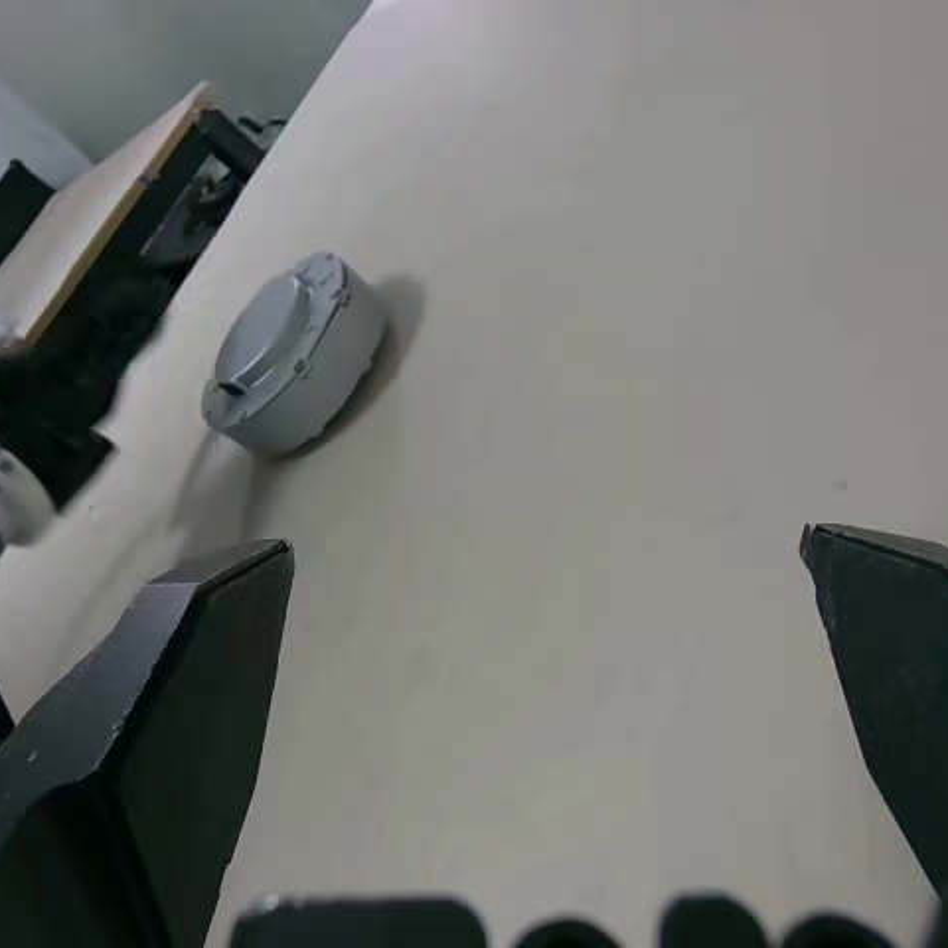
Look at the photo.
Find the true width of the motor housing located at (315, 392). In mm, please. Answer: ~82 mm
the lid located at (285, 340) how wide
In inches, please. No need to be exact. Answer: ~3 in
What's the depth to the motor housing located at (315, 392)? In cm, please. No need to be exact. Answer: ~30 cm
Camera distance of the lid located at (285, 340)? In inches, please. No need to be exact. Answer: ~12 in
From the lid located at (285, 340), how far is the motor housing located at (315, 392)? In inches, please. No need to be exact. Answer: ~1 in
